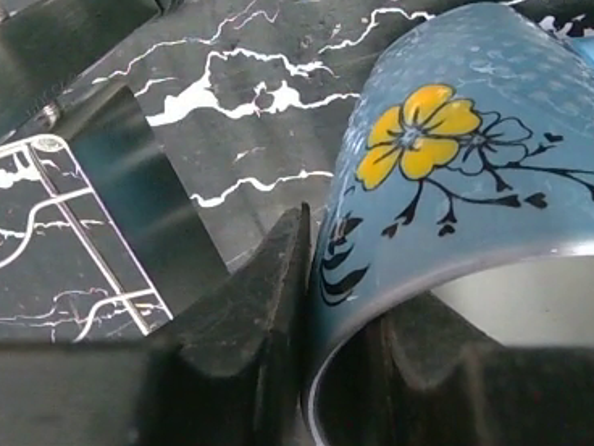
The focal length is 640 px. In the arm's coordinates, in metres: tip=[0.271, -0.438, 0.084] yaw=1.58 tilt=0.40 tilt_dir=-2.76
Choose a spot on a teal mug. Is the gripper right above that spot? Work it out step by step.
Teal mug: at (506, 185)
Spot straight below the gripper: (367, 116)
Offset right in the image ≈ 0.032 m
Offset up in the image ≈ 0.041 m (measured in the arm's xy plane; from this camera angle, the point appears below the landing spot)
Image right, in the arm's axes = (cos(yaw), sin(yaw)) = (cos(1.58), sin(1.58)) = (-0.009, 1.000)
Image up, in the arm's axes = (-sin(yaw), cos(yaw)) = (-1.000, -0.009)
Move = offset right * image right + offset up * image up = 0.032 * (-0.009, 1.000) + 0.041 * (-1.000, -0.009) = (-0.041, 0.032) m
Target = tip + move = (0.271, -0.438) + (-0.041, 0.032) = (0.230, -0.406) m
Distance to move = sqrt((-0.041)^2 + 0.032^2) = 0.052 m
Lined up (within 0.02 m)? 0.052 >= 0.02, so no
